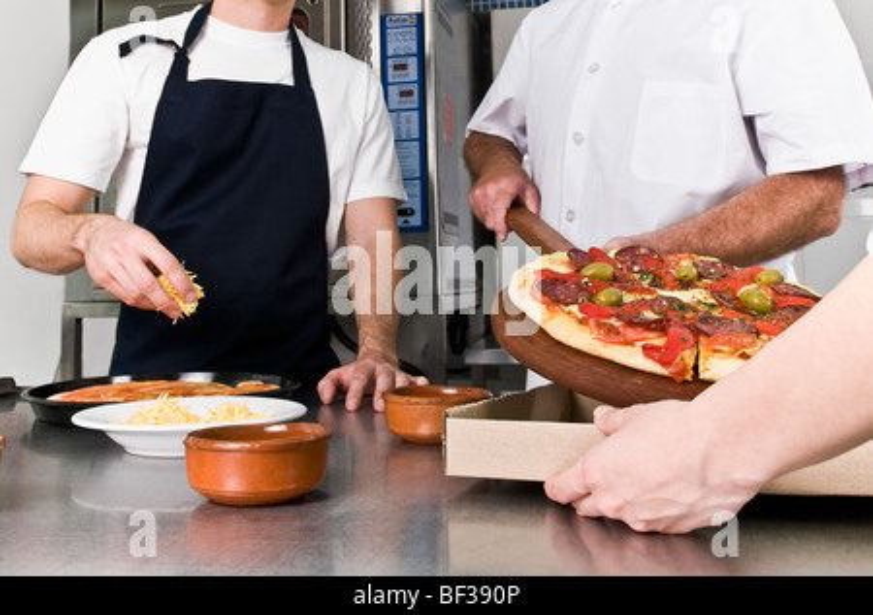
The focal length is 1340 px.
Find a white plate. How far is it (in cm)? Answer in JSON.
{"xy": [175, 433], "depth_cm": 136.0}
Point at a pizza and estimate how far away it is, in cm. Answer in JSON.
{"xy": [660, 309], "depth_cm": 148.8}
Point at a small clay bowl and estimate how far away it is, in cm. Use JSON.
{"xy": [257, 462], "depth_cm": 119.4}
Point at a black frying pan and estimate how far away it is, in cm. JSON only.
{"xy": [72, 408], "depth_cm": 151.8}
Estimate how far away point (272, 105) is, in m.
2.230
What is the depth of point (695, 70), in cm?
202.1
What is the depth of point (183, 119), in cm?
215.6
